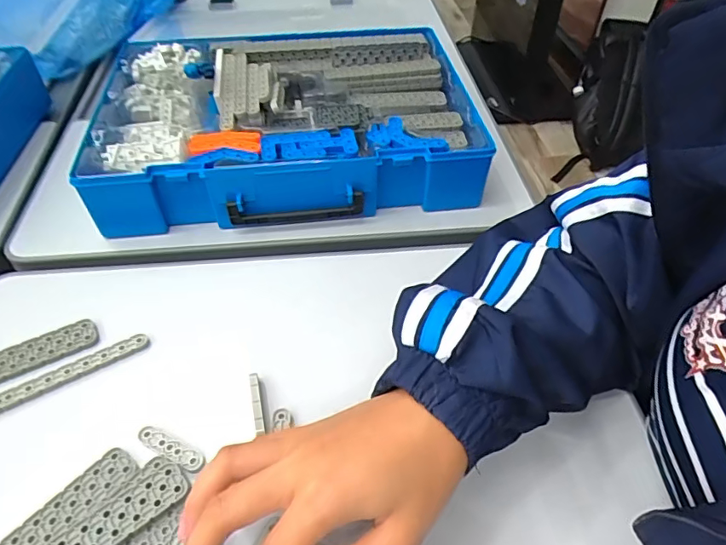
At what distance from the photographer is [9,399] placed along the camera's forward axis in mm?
340

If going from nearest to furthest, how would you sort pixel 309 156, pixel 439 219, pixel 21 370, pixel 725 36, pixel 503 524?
pixel 725 36 < pixel 503 524 < pixel 21 370 < pixel 309 156 < pixel 439 219

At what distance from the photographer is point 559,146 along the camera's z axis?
62.28 inches

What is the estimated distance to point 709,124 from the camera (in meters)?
0.212

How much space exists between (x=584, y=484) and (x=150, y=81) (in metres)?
0.551

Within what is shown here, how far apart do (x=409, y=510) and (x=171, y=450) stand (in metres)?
0.167

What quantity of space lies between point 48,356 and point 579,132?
154.1 centimetres

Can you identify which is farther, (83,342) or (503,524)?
(83,342)

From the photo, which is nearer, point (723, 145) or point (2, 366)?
point (723, 145)

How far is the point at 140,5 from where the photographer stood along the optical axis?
0.691 meters

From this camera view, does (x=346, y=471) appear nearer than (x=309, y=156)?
Yes

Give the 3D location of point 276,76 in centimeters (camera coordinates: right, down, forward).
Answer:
(-9.2, -21.0, 53.6)

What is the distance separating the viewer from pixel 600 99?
1.483 meters

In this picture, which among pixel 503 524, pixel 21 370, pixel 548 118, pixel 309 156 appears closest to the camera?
pixel 503 524

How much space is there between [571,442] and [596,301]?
3.75 inches

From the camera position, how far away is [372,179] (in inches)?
17.22

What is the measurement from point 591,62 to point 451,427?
5.150 ft

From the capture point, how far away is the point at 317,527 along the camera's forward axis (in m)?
0.225

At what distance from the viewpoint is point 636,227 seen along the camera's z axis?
320 millimetres

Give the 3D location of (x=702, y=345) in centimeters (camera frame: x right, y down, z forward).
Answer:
(14.8, 3.2, 21.9)

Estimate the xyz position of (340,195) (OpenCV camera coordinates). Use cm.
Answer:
(-2.0, -6.8, 44.5)

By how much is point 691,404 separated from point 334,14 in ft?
2.600

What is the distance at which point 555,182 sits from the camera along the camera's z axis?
146.9cm
